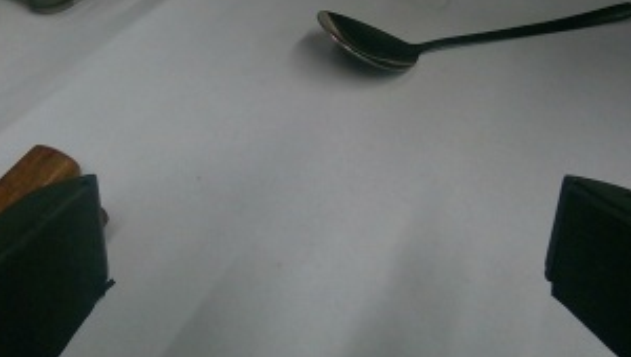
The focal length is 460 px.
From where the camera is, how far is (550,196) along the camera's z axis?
16.9cm

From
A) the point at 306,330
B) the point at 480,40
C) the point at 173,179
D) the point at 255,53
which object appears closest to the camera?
the point at 306,330

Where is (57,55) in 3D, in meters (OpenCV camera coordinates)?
(-0.103, -0.049, 0.173)

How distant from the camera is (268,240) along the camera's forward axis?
0.14 m

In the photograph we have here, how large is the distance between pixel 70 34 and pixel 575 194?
0.19m

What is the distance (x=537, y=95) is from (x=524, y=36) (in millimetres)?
42

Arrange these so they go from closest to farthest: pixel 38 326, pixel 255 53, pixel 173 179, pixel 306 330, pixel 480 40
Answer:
pixel 38 326 < pixel 306 330 < pixel 173 179 < pixel 255 53 < pixel 480 40

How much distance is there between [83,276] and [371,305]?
3.28 inches

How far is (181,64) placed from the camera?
0.18 m

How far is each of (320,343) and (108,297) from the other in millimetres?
60

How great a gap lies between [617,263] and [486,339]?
0.236ft

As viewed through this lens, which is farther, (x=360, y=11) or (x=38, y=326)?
(x=360, y=11)

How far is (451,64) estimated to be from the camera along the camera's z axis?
0.674 ft

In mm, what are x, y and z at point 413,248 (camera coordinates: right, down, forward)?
(31, 22, 148)

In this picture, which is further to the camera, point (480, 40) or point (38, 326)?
point (480, 40)

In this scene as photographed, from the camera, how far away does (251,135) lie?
16.4cm

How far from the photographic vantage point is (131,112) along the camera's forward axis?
16.2cm

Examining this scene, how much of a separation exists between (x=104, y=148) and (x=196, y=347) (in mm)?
75

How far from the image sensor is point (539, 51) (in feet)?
0.72

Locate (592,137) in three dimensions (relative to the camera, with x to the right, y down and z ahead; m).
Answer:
(0.111, -0.017, 0.191)

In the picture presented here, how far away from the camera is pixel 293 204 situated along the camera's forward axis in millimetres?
150

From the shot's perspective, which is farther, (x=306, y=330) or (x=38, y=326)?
(x=306, y=330)

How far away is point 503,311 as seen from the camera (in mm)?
140
